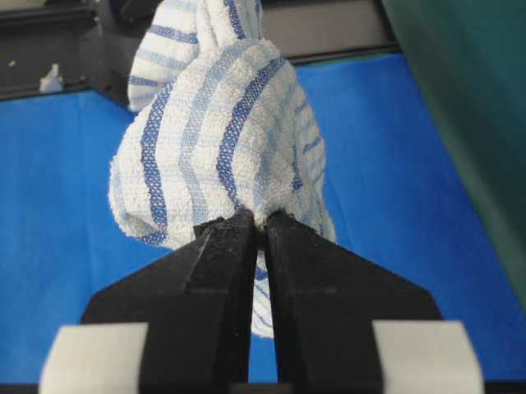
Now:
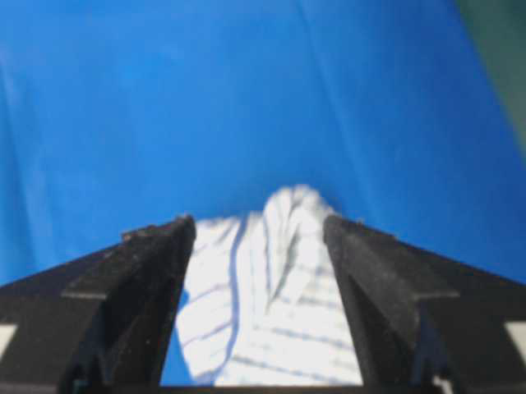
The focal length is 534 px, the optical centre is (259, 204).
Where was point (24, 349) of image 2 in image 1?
on the gripper
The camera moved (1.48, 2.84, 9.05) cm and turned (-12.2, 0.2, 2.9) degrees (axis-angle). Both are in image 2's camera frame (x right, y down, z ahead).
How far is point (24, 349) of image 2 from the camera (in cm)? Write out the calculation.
Same point in image 1: it moves with the camera, so can't triangulate
Depth ≈ 7.0 cm
